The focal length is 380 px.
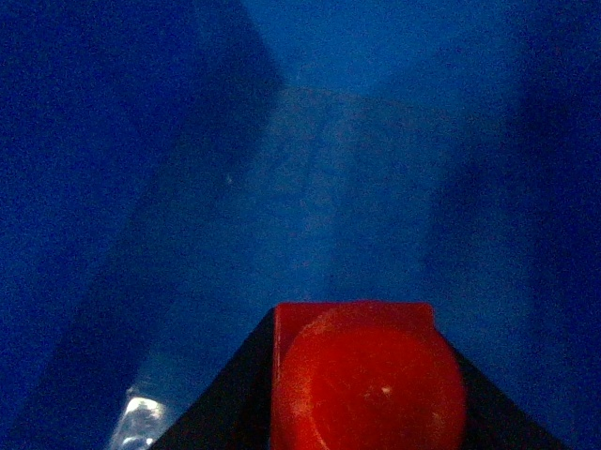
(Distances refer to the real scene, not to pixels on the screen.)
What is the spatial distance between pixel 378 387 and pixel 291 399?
0.049 feet

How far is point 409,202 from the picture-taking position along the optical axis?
0.279m

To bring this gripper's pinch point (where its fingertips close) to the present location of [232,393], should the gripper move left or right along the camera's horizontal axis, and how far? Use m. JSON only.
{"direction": "left", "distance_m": 0.022}

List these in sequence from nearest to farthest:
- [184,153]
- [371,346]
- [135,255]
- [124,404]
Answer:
1. [371,346]
2. [124,404]
3. [135,255]
4. [184,153]

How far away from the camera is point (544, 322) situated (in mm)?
252

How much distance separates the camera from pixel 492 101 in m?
0.327

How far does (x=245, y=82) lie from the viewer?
355mm

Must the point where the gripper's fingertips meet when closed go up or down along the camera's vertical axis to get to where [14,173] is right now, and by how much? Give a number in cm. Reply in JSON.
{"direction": "up", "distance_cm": 5.2}

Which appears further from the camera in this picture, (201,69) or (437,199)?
(201,69)

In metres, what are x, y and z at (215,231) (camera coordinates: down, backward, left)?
(0.000, -0.273, 0.067)

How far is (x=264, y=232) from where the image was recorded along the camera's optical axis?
0.266 metres

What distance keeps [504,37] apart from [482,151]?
0.269 feet

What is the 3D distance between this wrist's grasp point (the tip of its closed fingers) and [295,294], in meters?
0.161

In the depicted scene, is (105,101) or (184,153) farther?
(184,153)

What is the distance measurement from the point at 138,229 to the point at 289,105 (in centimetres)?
16.8

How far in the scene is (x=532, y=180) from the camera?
28.9 centimetres

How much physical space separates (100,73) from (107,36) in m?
0.024

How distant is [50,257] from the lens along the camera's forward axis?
0.219 metres

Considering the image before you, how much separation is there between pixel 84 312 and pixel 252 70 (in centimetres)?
25.1

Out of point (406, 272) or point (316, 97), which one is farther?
point (316, 97)

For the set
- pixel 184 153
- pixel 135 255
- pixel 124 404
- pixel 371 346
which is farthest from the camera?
pixel 184 153

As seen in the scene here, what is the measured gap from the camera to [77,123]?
22.2cm

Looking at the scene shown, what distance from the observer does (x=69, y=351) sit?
235mm

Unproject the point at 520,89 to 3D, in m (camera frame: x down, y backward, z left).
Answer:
(-0.113, -0.297, -0.169)

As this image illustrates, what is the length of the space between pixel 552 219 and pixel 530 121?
94 mm

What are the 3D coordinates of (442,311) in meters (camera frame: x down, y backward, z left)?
(0.056, -0.259, -0.094)

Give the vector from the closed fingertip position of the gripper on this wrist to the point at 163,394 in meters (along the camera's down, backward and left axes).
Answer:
(0.075, -0.123, 0.095)
